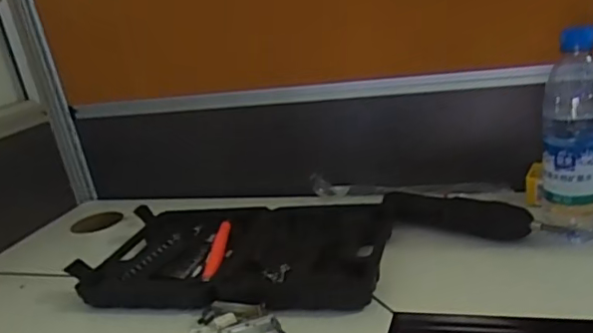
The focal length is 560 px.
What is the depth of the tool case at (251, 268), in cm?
65.9
